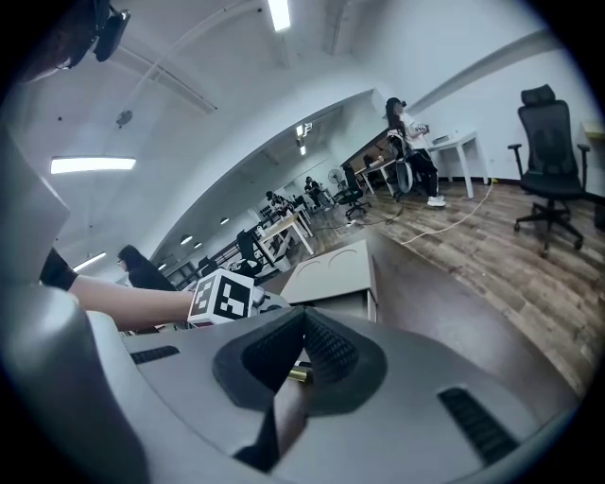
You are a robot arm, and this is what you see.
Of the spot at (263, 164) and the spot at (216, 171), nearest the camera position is the spot at (216, 171).
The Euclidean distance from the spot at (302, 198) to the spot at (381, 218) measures three hundred centimetres.
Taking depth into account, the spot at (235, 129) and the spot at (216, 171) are eighty-one centimetres apart.
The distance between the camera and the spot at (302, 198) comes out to four hundred sixty-eight centimetres.
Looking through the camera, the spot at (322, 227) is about three hundred fifty-nine centimetres away.
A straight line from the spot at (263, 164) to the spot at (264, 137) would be two hundred twenty centimetres long.
